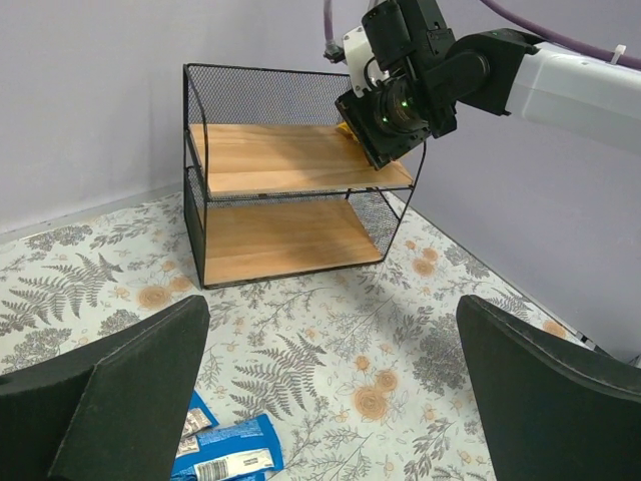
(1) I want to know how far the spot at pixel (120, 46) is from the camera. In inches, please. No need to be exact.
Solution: Roughly 22 inches
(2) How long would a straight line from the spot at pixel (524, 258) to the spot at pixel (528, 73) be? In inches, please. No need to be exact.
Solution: Roughly 21 inches
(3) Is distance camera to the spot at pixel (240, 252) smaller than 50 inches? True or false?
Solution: True
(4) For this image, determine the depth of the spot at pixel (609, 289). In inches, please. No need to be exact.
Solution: Roughly 28 inches
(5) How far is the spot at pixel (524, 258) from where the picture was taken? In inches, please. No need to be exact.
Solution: Roughly 31 inches
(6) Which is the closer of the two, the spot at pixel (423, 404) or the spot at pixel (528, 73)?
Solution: The spot at pixel (528, 73)
